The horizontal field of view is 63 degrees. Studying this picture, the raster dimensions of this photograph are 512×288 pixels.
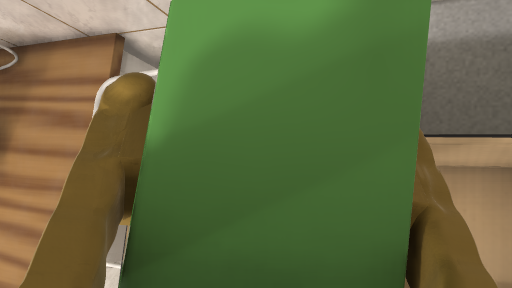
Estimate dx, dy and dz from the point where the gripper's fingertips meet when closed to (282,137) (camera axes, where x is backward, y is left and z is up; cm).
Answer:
(3.8, -0.3, 0.0)

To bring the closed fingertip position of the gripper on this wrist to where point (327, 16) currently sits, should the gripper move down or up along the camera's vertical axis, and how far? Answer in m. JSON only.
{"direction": "up", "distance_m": 0.030}

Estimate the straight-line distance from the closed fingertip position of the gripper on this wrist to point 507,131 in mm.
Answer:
286

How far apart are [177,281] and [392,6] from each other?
0.085 m

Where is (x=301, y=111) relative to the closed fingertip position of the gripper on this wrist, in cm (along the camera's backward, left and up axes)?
(3.7, -0.7, 0.6)

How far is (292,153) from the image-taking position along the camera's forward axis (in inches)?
3.83

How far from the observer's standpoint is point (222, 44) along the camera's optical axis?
0.098m

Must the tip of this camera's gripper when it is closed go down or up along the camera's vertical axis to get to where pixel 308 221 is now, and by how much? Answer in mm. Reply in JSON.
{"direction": "down", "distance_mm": 20}

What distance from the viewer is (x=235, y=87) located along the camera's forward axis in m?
0.097

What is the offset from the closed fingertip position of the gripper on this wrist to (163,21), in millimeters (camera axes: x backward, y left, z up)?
(-534, 153, 196)

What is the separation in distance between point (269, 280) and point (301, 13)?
2.51 inches

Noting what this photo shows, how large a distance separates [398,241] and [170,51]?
0.070m

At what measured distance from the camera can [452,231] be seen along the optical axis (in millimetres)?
98

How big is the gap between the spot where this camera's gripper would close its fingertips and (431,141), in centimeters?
16.4

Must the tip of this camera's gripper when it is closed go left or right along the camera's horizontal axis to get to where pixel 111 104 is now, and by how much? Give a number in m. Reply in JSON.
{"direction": "left", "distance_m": 0.043}

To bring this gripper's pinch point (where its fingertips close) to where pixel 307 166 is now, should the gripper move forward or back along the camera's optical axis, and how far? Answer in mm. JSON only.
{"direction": "back", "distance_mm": 38}

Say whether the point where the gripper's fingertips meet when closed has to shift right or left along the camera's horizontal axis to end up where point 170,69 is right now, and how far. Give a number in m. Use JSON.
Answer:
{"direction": "left", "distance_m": 0.023}

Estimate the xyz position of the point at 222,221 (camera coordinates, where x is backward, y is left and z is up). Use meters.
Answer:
(-0.093, 0.008, -0.017)

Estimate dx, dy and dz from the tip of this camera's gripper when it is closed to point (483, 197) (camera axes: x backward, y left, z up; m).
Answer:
(-0.197, -0.179, -0.045)

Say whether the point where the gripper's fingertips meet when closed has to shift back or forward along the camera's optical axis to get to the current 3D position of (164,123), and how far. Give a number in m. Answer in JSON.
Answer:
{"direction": "back", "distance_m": 0.042}
